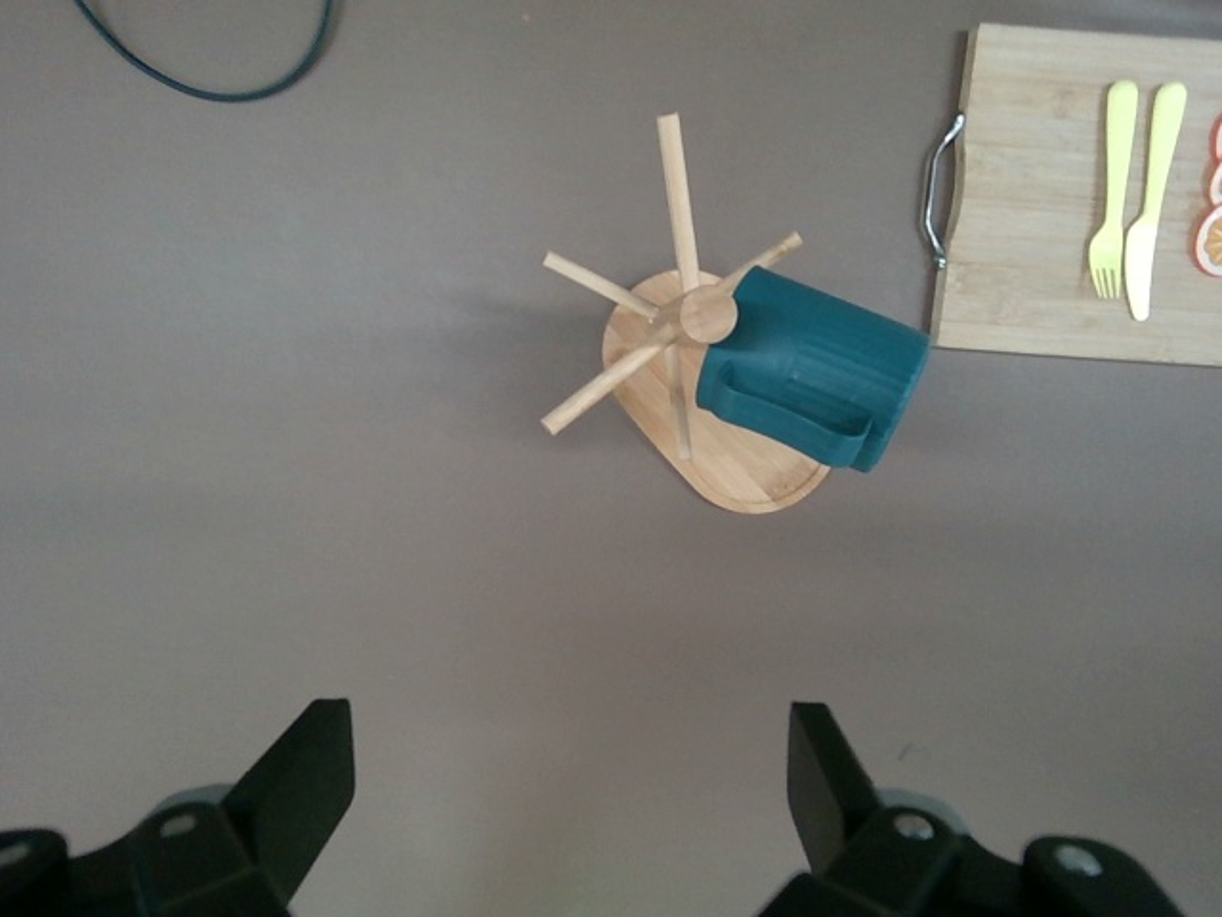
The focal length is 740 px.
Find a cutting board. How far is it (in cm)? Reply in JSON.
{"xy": [1016, 291], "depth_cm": 58.0}
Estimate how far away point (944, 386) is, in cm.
60.8
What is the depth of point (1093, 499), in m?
0.626
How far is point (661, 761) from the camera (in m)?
0.660
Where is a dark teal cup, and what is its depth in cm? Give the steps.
Position in the image: (812, 371)
Edge pixels: (780, 440), (841, 300)
Span in pixels = √((841 - 780)² + (440 - 300)²) = 153 px
Physical span ≈ 7.4 cm
Distance = focal length · physical span / span in pixels = 740 · 7.4 / 153 = 35.8 cm
